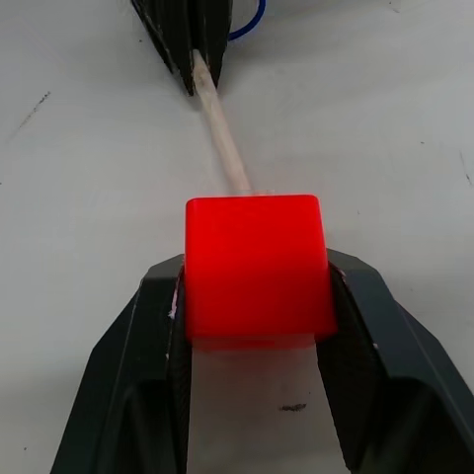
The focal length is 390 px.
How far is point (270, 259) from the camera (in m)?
0.076
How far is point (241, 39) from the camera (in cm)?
13.3
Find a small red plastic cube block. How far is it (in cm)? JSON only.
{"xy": [258, 291], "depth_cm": 7.4}
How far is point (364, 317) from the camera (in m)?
0.064
